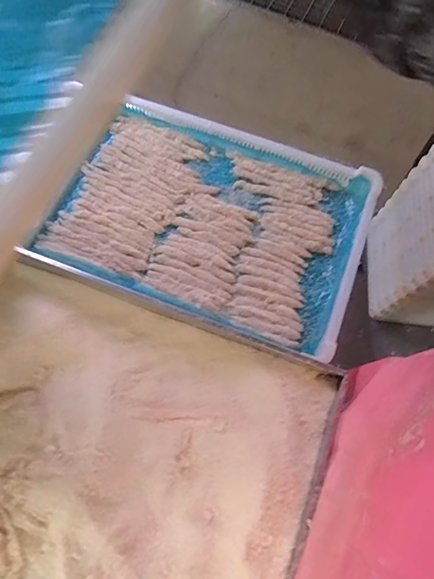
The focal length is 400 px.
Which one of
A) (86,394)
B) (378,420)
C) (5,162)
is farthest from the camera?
(86,394)

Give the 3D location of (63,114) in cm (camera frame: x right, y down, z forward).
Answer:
(-9.1, -10.4, 23.9)

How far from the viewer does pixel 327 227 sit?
742 millimetres

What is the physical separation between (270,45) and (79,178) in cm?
154.3

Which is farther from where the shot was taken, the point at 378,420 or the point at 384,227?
the point at 384,227

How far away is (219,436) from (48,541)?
10.68 inches

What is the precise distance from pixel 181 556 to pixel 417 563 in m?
0.421

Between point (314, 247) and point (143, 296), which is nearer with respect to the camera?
point (143, 296)

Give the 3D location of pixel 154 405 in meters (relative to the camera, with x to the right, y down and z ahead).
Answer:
(-0.098, 0.182, 0.638)

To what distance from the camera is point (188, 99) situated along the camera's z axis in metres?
2.083

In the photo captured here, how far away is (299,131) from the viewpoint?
6.642 ft

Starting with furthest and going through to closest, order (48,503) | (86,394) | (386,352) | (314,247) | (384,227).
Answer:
(386,352), (384,227), (314,247), (86,394), (48,503)

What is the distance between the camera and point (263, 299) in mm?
695

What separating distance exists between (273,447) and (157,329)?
262 millimetres

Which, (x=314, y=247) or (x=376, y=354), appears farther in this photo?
(x=376, y=354)

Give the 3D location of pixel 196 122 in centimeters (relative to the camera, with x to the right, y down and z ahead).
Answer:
(-4.0, -32.6, 78.9)

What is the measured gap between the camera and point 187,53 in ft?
6.459

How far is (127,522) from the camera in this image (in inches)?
22.26

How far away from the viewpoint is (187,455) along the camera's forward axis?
1.974 ft

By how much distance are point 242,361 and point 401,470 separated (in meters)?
0.367

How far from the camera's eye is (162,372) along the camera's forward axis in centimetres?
66.0

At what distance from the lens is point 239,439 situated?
59.6cm

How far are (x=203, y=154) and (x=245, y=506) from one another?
61.6 centimetres
